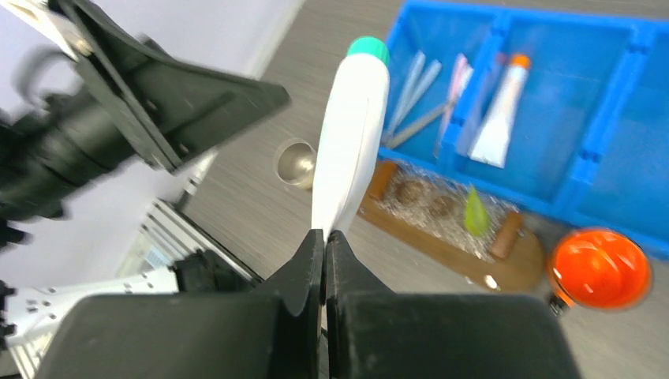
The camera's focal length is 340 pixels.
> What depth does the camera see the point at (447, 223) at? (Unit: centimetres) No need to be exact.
44 cm
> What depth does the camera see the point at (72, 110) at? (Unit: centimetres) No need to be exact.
22 cm
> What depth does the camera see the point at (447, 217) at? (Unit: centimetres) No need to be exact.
44 cm
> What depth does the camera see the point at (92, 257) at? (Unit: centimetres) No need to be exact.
75 cm
